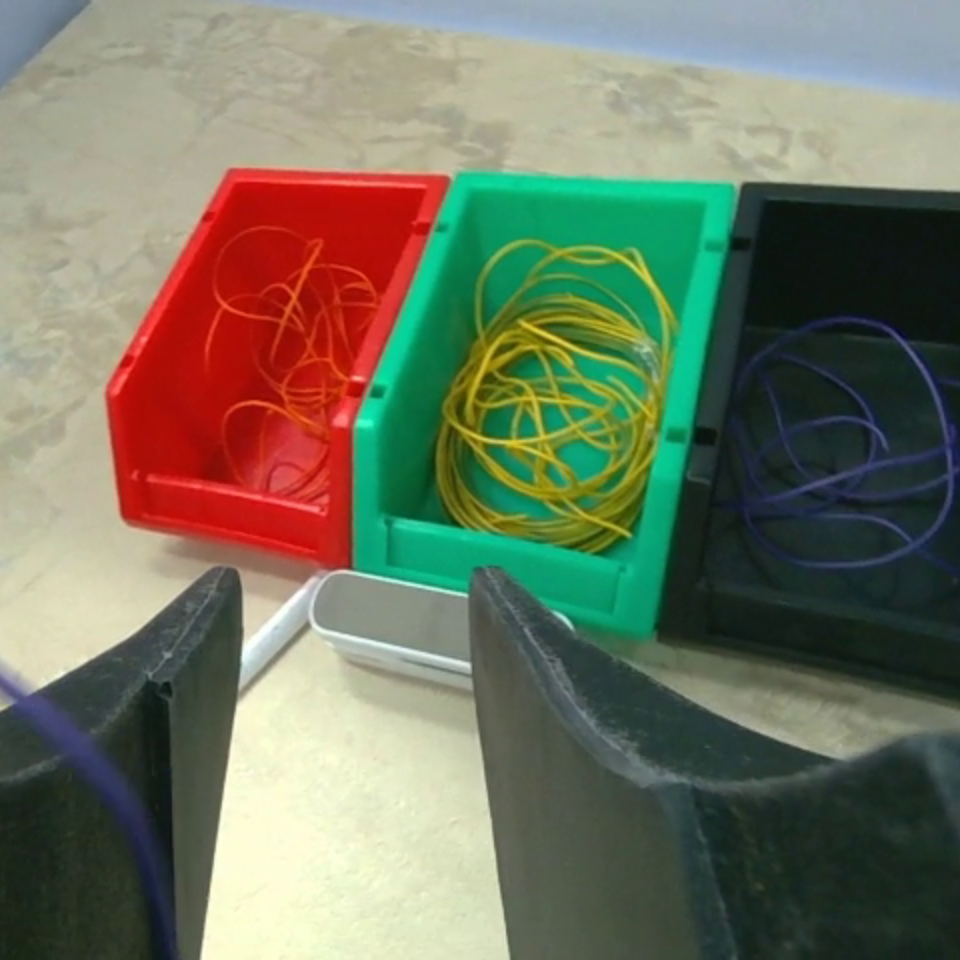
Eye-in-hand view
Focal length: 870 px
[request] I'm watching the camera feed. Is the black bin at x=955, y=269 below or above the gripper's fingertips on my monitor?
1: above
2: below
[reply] 1
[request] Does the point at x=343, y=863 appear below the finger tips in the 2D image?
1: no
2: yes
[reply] 2
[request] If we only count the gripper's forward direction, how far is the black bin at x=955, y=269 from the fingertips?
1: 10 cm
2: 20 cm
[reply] 2
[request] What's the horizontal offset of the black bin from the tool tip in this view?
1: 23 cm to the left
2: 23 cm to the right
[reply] 2
